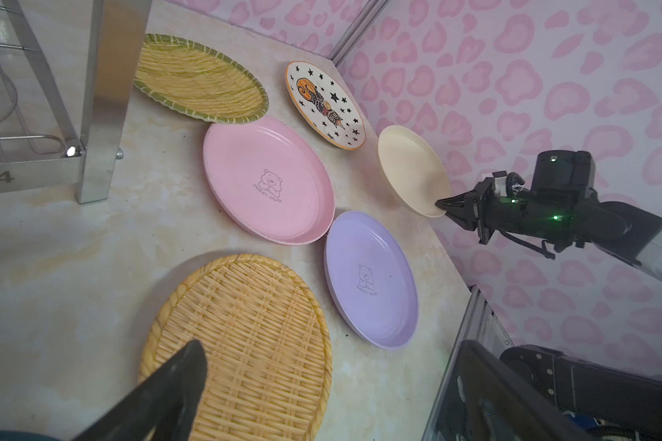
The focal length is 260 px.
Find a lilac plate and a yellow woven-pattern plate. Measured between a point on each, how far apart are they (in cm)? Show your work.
Lilac plate: pixel (370, 279), depth ≈ 42.7 cm
Yellow woven-pattern plate: pixel (244, 305), depth ≈ 26.3 cm
Difference across the image ≈ 15.0 cm
Depth difference = 42.7 - 26.3 = 16.4 cm
Total distance = sqrt(difference across the image^2 + depth difference^2) = sqrt(15.0^2 + 16.4^2) = 22.2 cm
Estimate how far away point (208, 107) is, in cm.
32.9
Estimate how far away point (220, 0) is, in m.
0.50
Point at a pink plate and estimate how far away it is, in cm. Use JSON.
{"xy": [268, 178], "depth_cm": 37.8}
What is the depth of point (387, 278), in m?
0.46
